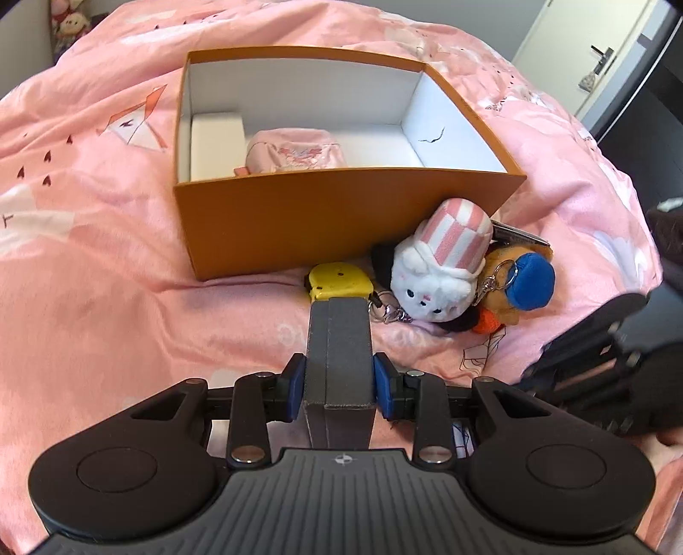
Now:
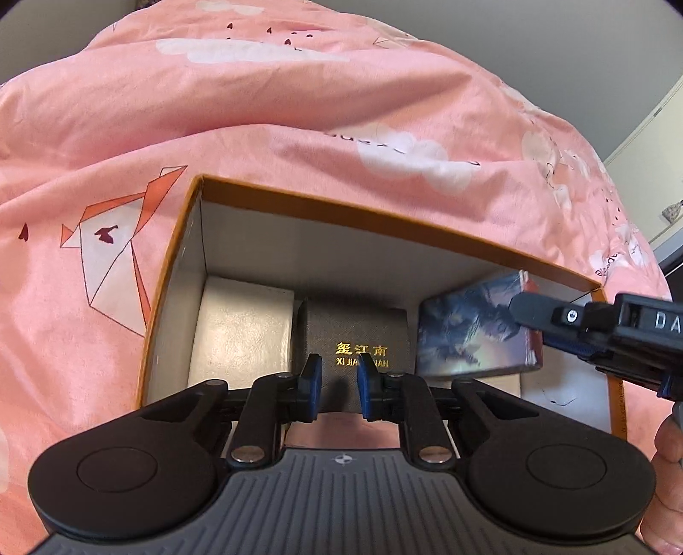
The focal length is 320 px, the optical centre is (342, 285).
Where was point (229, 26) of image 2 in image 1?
[156, 27]
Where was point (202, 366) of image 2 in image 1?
[197, 143]
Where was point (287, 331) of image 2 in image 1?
[240, 124]
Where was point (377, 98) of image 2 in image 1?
[267, 32]
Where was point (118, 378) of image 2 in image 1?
[149, 165]
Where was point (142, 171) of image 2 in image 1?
[141, 92]
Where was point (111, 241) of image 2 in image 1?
[131, 125]
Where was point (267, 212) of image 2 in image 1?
[218, 60]
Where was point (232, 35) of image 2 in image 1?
[160, 32]
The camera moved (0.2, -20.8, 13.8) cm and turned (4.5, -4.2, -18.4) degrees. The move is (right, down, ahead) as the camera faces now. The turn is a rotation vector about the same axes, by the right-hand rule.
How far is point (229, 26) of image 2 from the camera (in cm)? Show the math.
In image 1: (156, 27)
Lens distortion: too large to triangulate
Depth ~ 37.5 cm
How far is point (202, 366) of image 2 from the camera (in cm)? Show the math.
In image 1: (197, 143)
Lens distortion: too large to triangulate
Depth ~ 16.6 cm
